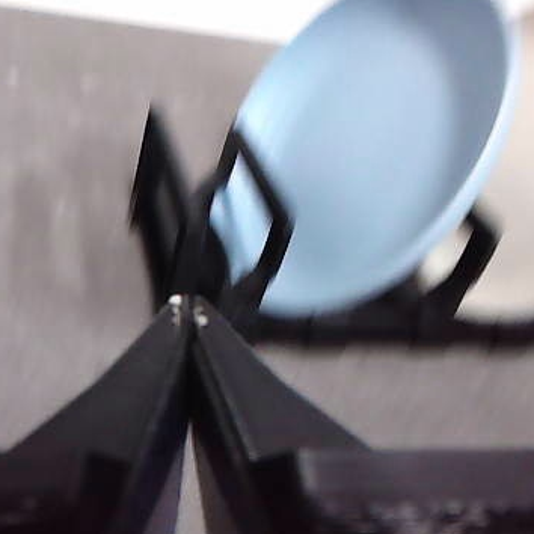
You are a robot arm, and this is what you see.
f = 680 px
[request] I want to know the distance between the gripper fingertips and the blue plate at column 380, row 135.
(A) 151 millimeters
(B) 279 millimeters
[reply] B
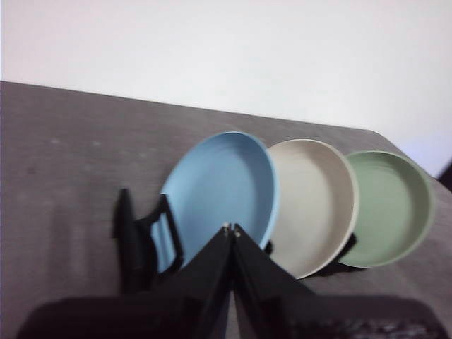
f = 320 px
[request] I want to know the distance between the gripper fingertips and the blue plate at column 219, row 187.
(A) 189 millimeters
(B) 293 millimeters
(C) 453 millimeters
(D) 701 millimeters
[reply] B
